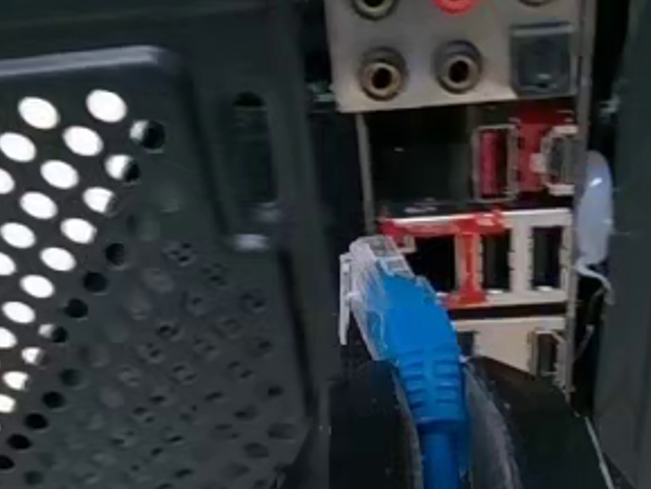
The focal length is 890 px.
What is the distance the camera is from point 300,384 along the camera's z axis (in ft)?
0.54

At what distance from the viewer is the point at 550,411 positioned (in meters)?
0.08

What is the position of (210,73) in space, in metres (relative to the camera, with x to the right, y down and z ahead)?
(-0.017, -0.025, 0.135)

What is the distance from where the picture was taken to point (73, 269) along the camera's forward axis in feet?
0.50

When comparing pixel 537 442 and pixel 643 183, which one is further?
pixel 643 183

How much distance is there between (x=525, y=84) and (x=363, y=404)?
2.92 inches

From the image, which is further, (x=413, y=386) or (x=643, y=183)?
(x=643, y=183)

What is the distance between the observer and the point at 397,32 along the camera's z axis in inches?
5.19

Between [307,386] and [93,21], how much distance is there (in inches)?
2.94

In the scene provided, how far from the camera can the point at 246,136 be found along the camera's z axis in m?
0.14

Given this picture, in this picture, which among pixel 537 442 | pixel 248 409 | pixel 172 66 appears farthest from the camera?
pixel 248 409

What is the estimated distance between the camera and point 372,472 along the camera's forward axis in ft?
0.23

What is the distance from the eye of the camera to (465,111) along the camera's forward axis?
14.2 cm

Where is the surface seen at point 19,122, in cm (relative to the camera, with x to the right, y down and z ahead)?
(-4.7, -1.8, 13.7)

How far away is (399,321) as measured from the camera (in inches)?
3.83

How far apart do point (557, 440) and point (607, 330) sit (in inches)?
3.56

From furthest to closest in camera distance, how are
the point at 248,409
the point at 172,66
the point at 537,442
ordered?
the point at 248,409
the point at 172,66
the point at 537,442

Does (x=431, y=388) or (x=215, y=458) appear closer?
(x=431, y=388)

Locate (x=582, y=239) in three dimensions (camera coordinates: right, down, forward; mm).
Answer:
(44, -1, 151)

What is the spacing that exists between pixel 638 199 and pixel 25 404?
11.7cm

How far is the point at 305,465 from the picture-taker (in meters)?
0.07

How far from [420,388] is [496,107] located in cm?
6.6

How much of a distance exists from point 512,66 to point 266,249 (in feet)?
0.16
